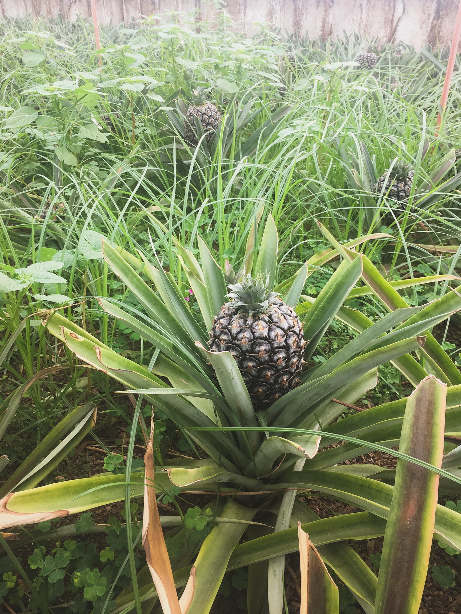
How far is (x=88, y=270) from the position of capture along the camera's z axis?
1.58 meters

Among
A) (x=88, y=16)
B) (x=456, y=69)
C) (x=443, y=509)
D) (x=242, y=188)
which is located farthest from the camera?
(x=88, y=16)

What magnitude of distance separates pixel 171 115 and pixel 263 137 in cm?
58

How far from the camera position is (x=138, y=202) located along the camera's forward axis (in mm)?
1438

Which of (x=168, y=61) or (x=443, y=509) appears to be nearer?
(x=443, y=509)

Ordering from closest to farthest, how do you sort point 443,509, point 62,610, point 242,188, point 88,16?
point 443,509, point 62,610, point 242,188, point 88,16

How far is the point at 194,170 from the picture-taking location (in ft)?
7.21

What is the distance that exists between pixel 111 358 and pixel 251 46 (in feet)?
10.8

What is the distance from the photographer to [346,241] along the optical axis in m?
1.65

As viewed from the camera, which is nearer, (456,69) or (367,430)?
(367,430)

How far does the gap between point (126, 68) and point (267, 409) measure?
2946 mm

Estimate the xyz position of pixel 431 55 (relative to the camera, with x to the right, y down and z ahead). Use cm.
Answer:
(203, -255, 385)

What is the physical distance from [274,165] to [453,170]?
4.22ft

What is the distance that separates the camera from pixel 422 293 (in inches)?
64.7

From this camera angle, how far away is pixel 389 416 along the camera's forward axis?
2.43 ft

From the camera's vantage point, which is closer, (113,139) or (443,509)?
(443,509)

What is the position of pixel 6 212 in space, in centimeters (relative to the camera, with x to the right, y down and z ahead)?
(-103, -43, 174)

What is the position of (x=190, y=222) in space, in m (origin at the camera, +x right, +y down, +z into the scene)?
(-0.16, -0.34, 1.52)

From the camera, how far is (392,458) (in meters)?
1.01

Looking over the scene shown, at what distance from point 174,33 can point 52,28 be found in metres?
3.24

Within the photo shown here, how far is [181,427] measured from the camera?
827mm

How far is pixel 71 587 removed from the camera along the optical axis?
0.76 m

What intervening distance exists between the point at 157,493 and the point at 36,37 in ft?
8.27
